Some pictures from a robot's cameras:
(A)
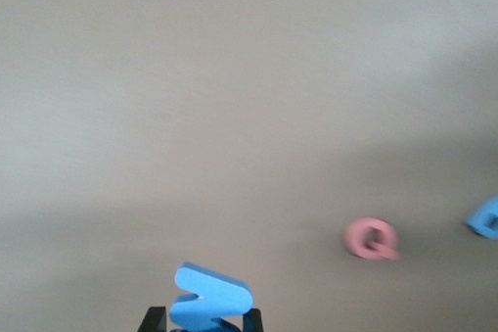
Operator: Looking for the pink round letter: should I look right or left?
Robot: right
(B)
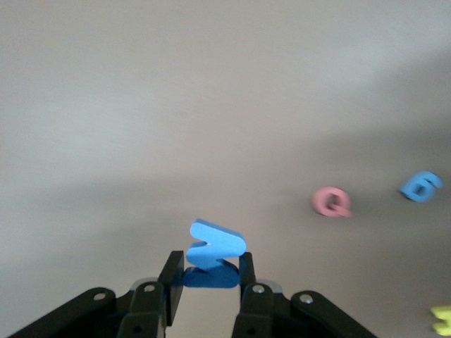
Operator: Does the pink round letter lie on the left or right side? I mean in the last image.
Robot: right
